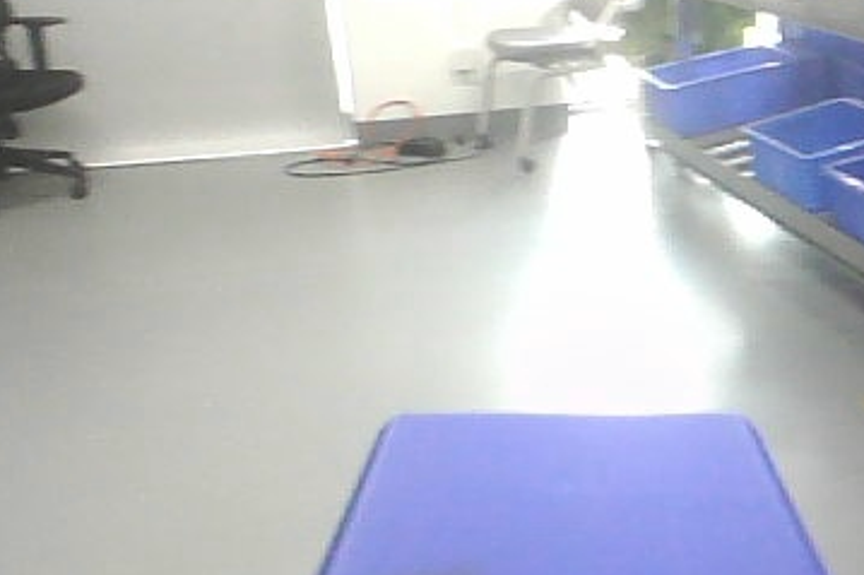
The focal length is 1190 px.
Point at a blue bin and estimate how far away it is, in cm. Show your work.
Position in the image: (853, 128)
Endpoints: (768, 187), (856, 102)
Size in the image = √((856 − 768)² + (187 − 102)²) = 122 px
Physical size ≈ 33.8 cm
Depth = focal length × physical size ÷ size in the image = 1190 × 33.8 ÷ 122 = 329.7 cm
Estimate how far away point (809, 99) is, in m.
3.772
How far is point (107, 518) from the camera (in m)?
2.167
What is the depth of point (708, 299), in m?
3.007
